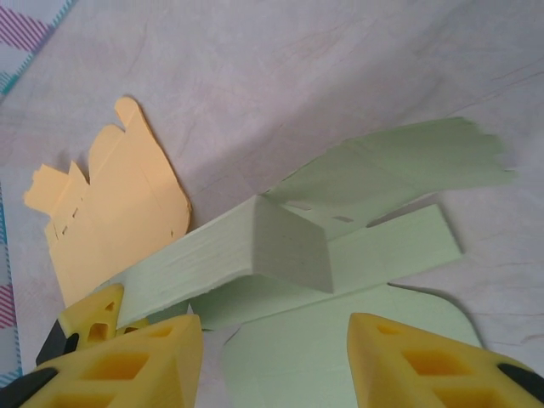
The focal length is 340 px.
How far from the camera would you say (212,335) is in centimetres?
31.6

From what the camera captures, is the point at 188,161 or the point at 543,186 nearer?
the point at 543,186

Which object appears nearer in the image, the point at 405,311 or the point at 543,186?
the point at 543,186

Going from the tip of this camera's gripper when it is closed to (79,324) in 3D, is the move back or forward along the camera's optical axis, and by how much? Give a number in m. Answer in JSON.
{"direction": "forward", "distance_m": 0.088}

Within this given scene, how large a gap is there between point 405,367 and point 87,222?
1.566 feet

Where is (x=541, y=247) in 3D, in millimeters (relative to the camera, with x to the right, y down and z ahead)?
(140, 22, 169)

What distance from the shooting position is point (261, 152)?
0.275 metres

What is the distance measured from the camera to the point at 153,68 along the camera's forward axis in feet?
1.177

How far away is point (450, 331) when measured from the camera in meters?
0.195

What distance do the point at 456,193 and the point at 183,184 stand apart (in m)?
0.242

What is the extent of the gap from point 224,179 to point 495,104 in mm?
205

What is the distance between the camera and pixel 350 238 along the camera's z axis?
0.230 meters

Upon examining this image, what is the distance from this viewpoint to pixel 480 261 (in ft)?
0.608

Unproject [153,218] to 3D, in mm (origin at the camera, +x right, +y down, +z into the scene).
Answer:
(-125, 15, 365)

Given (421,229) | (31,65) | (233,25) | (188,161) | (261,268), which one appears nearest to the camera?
(261,268)

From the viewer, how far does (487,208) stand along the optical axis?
18.3 centimetres

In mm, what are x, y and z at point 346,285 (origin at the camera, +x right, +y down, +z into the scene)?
(55, 56, 234)

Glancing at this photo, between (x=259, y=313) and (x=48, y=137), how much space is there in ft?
1.542

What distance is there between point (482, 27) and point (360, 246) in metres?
0.144

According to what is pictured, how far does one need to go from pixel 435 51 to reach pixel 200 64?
0.680ft

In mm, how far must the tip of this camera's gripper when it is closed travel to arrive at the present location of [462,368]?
46

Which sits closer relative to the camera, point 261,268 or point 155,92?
point 261,268

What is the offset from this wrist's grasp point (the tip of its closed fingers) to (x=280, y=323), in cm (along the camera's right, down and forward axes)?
(0.8, 6.0, 17.5)

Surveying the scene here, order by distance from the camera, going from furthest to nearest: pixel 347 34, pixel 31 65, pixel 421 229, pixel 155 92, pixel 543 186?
1. pixel 31 65
2. pixel 155 92
3. pixel 347 34
4. pixel 421 229
5. pixel 543 186

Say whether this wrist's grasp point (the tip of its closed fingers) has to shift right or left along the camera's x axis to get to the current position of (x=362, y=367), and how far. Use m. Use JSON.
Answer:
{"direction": "right", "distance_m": 0.021}

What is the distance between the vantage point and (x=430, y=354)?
0.070 metres

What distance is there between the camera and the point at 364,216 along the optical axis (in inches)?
8.27
